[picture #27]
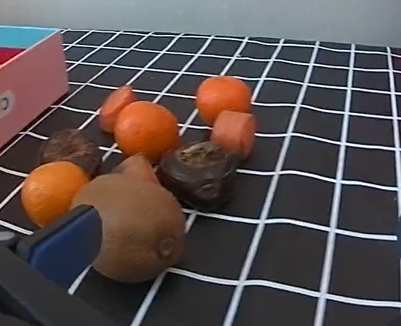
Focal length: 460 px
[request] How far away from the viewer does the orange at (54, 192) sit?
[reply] 9.3 in
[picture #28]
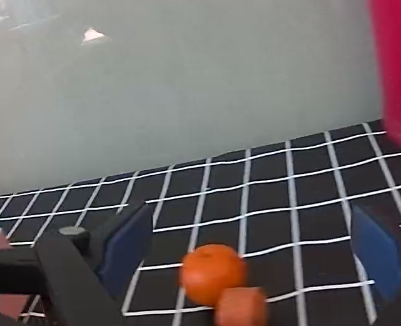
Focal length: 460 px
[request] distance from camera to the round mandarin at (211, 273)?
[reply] 10.4 in
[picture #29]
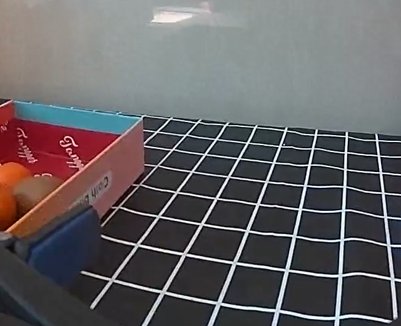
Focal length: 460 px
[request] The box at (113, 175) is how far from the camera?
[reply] 16.1 in
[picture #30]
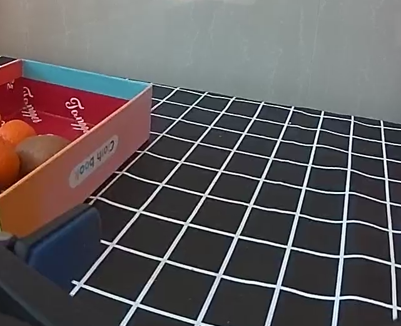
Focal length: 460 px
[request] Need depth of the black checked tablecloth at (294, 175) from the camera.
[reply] 17.2 in
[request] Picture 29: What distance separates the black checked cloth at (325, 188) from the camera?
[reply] 17.5 in
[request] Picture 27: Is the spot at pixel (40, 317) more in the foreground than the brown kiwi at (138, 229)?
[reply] yes
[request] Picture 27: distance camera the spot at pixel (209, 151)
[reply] 10.4 in
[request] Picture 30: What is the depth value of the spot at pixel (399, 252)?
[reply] 12.9 in
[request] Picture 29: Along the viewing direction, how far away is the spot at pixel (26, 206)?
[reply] 13.4 in
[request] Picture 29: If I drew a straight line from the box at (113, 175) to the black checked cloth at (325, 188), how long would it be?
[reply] 8.0 in
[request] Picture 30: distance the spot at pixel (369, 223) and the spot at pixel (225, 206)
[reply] 4.7 in
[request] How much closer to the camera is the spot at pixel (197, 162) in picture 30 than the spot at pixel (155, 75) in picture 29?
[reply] 8.9 in
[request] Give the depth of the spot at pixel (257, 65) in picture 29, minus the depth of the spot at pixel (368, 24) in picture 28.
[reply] 7.8 in
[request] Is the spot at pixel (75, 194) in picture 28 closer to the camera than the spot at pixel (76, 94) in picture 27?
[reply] no
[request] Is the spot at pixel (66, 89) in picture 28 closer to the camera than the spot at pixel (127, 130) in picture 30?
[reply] no
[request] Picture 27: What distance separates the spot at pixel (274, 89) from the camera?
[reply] 15.5 in
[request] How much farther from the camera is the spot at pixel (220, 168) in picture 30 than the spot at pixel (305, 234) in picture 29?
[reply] 2.4 in
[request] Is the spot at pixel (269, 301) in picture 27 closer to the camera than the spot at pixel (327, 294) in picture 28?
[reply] yes
